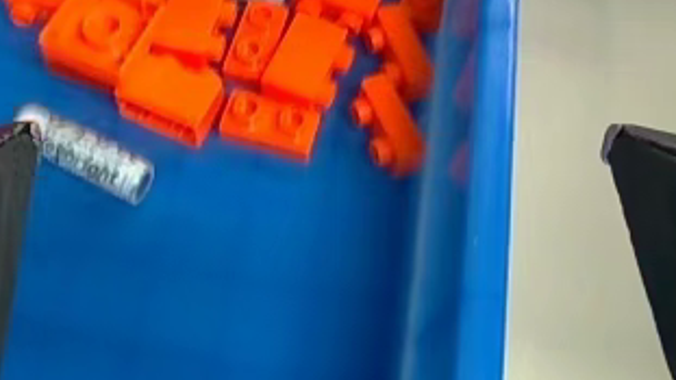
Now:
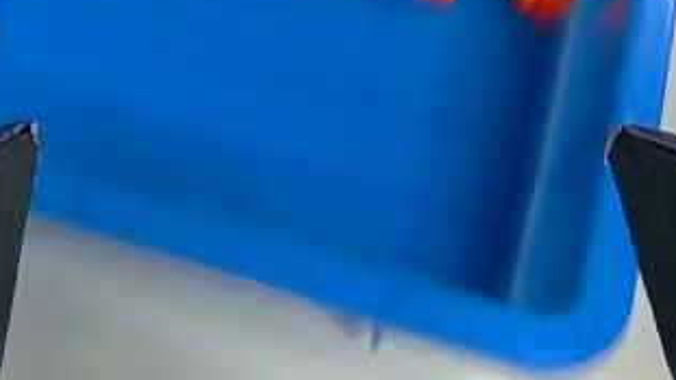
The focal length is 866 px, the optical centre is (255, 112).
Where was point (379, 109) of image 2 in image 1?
[247, 281]
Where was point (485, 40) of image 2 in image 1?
[345, 199]
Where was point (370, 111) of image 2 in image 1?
[238, 284]
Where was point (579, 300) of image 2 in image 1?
out of view
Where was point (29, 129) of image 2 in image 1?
on the gripper
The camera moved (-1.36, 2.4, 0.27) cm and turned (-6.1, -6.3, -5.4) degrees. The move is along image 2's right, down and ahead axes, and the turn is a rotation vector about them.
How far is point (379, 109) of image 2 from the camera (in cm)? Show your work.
Same point in image 1: (247, 281)
Lens distortion: small
With the camera's turn undone = (247, 281) rotated by (6.1, 6.3, 5.4) degrees = (330, 190)
Parallax in y = 190 - 109 = 81 px
Pixels from centre = 190 - 112 = 78 px
Depth = (focal length · move down - pixels from centre · move ahead) / parallax = (866 · 2.4 - 78 · 0.27) / 81 = (2078.4 - 21.06) / 81 = 2057.34 / 81 = 25.4 cm
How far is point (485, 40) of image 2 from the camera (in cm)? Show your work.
Same point in image 1: (345, 199)
Lens distortion: small
With the camera's turn undone = (345, 199) rotated by (6.1, 6.3, 5.4) degrees = (438, 120)
Parallax in y = 120 - 40 = 80 px
Pixels from centre = 120 - 112 = 8 px
Depth = (focal length · move down - pixels from centre · move ahead) / parallax = (866 · 2.4 - 8 · 0.27) / 80 = (2078.4 - 2.16) / 80 = 2076.24 / 80 = 26.0 cm
